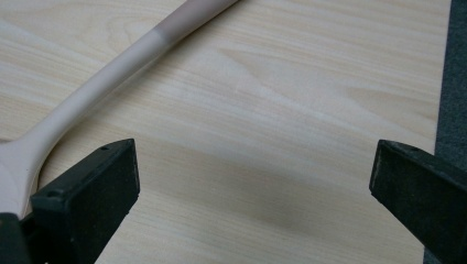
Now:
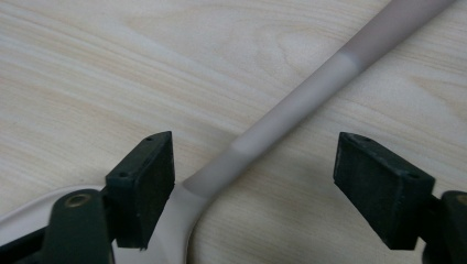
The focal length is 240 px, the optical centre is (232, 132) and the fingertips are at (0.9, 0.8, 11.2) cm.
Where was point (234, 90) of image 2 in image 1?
[88, 65]
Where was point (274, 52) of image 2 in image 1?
[122, 36]
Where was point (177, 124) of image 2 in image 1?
[41, 93]
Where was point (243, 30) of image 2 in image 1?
[99, 21]
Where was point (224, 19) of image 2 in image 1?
[84, 13]
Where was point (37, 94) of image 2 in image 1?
out of view
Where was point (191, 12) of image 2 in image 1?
[57, 9]
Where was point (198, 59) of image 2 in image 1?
[62, 43]
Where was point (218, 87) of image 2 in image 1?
[76, 63]
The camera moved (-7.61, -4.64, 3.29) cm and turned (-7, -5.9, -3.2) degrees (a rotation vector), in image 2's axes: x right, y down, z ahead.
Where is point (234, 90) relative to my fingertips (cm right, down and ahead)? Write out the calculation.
Same point in image 1: (88, 65)
Lens distortion: small
Without the rotation = (88, 65) rotated by (7, 5.9, 3.2) degrees = (119, 29)
Disparity in x = 119 − 234 = -115 px
Pixels from centre = 119 − 232 = -113 px
Depth = (focal length × move right − pixels from centre × move ahead) / disparity = (240 × (-7.61) − (-113) × 3.29) / (-115) = (-1826.4 − (-371.77)) / (-115) = -1454.63 / (-115) = 12.6 cm
Right of the camera = (x − centre x) × depth / focal length = (234 − 232) × 12.6 / 240 = 0.1 cm
Down from the camera = (y − centre y) × depth / focal length = (90 − 132) × 12.6 / 240 = -2.2 cm
From the fingertips = (right, down, depth) − fingertips = (0.1, -2.2, 12.6) − (0.9, 0.8, 11.2) = (-0.8, -3.0, 1.4) cm
Between the fingers? no
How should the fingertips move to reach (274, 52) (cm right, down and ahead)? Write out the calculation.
Same point in image 1: (122, 36)
Lens distortion: small
Without the rotation = (122, 36) rotated by (7, 5.9, 3.2) degrees = (152, -1)
Disparity in x = 152 − 274 = -122 px
Pixels from centre = 152 − 232 = -80 px
Depth = (focal length × move right − pixels from centre × move ahead) / disparity = (240 × (-7.61) − (-80) × 3.29) / (-122) = (-1826.4 − (-263.2)) / (-122) = -1563.2 / (-122) = 12.8 cm
Right of the camera = (x − centre x) × depth / focal length = (274 − 232) × 12.8 / 240 = 2.2 cm
Down from the camera = (y − centre y) × depth / focal length = (52 − 132) × 12.8 / 240 = -4.3 cm
From the fingertips = (right, down, depth) − fingertips = (2.2, -4.3, 12.8) − (0.9, 0.8, 11.2) = (1.3, -5.1, 1.6) cm
Between the fingers? no
